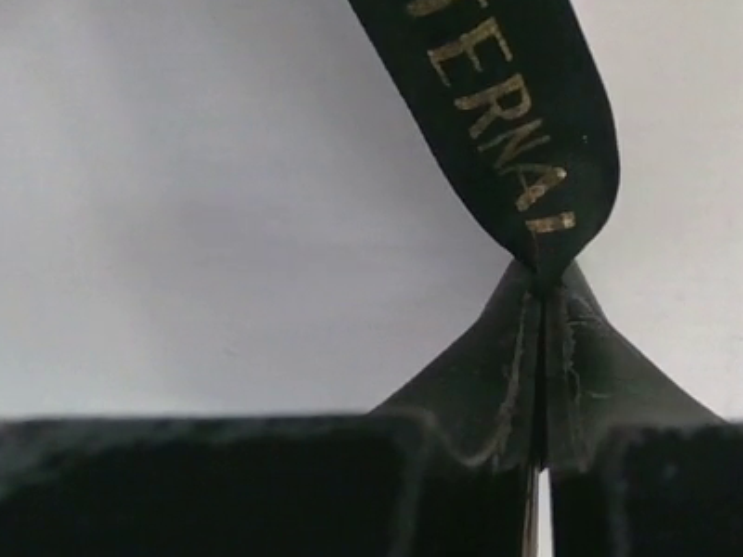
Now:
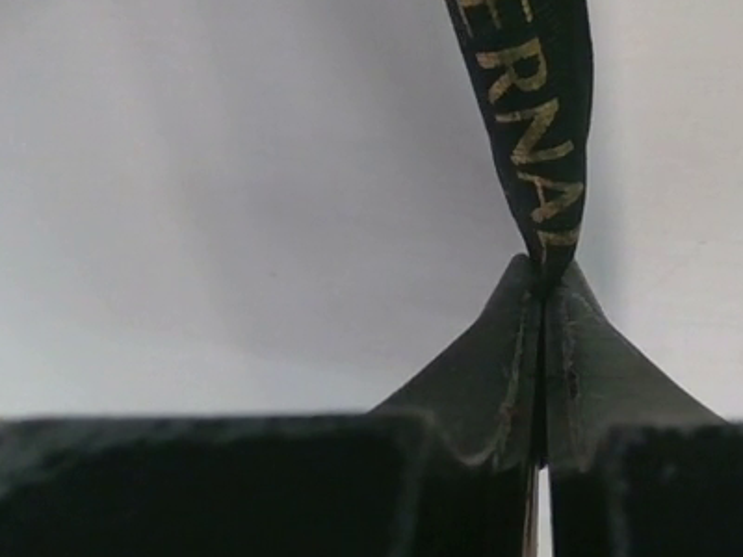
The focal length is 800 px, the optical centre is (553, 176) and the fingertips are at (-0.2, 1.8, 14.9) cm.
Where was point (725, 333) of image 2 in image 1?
[691, 353]
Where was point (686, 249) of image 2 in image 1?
[652, 278]
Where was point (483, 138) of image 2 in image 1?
[435, 165]
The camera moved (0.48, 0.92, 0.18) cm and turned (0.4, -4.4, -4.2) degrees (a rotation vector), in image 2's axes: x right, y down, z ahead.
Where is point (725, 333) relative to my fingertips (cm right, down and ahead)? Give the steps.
Match in image 1: (691, 353)
Lens distortion: small
Without the rotation = (691, 353) rotated by (-0.4, 4.4, 4.2) degrees = (742, 374)
Shift in y = 374 - 333 = 41 px
Pixels from centre = 374 - 176 = 198 px
Depth = (focal length * move down - pixels from centre * move ahead) / shift = (800 * 0.92 - 198 * 0.18) / 41 = (736 - 35.64) / 41 = 700.36 / 41 = 17.1 cm
Right of the camera = (x - centre x) * depth / focal length = (725 - 553) * 17.1 / 800 = 3.7 cm
Down from the camera = (y - centre y) * depth / focal length = (333 - 176) * 17.1 / 800 = 3.4 cm
Offset = (right, down, depth) - fingertips = (3.7, 3.4, 17.1) - (-0.2, 1.8, 14.9) = (3.9, 1.6, 2.2) cm
Is that point where the fingertips would close? no
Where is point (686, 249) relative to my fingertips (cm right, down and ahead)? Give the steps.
Match in image 1: (652, 278)
Lens distortion: small
Without the rotation = (652, 278) rotated by (-0.4, 4.4, 4.2) degrees = (707, 294)
Shift in y = 294 - 249 = 45 px
Pixels from centre = 294 - 176 = 118 px
Depth = (focal length * move down - pixels from centre * move ahead) / shift = (800 * 0.92 - 118 * 0.18) / 45 = (736 - 21.24) / 45 = 714.76 / 45 = 15.9 cm
Right of the camera = (x - centre x) * depth / focal length = (686 - 553) * 15.9 / 800 = 2.6 cm
Down from the camera = (y - centre y) * depth / focal length = (249 - 176) * 15.9 / 800 = 1.5 cm
Offset = (right, down, depth) - fingertips = (2.6, 1.5, 15.9) - (-0.2, 1.8, 14.9) = (2.8, -0.3, 1.0) cm
Is that point where the fingertips would close? maybe
